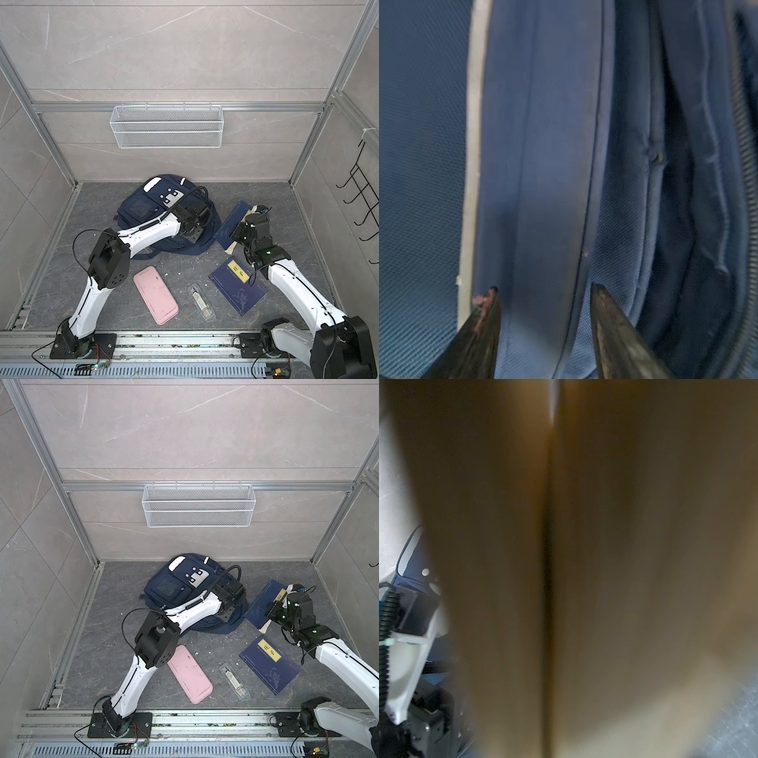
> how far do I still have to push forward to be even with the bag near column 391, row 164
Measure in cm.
4.2
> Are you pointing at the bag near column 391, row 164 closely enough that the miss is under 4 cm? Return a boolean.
false
